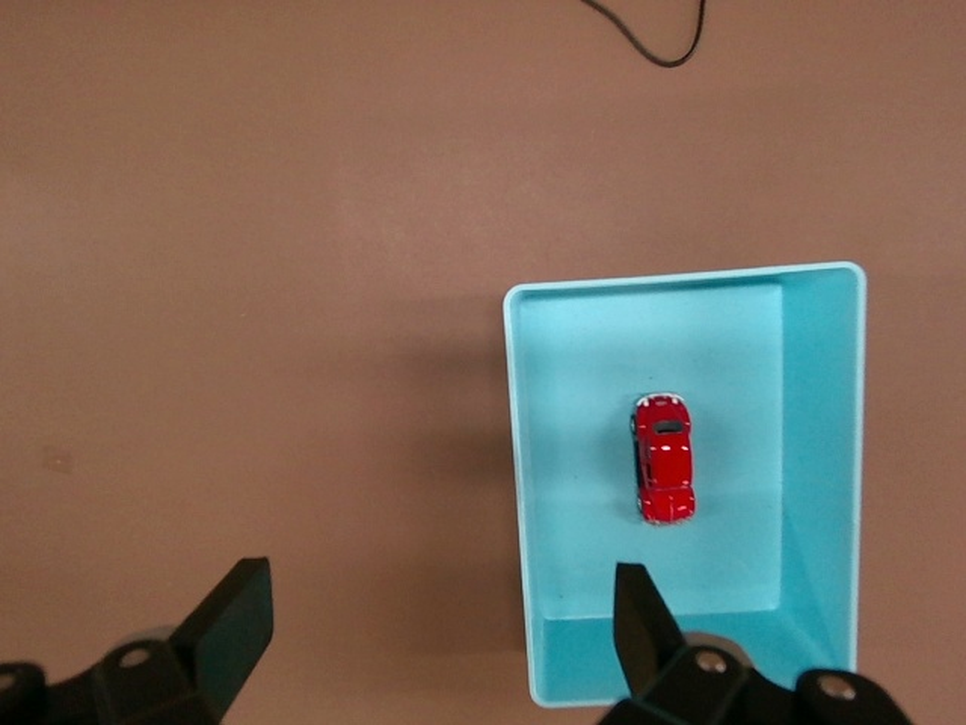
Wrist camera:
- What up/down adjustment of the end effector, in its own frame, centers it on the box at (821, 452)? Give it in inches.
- down 1.5 in
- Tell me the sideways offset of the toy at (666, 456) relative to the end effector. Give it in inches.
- right 6.2 in
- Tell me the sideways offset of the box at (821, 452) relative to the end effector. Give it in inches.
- right 10.5 in
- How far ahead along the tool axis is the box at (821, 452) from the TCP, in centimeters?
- 27.1 cm
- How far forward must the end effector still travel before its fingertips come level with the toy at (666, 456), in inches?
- 11.8 in
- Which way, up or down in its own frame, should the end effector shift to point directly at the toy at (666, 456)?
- down
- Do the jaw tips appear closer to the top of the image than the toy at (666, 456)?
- no
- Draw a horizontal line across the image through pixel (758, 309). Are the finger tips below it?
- yes
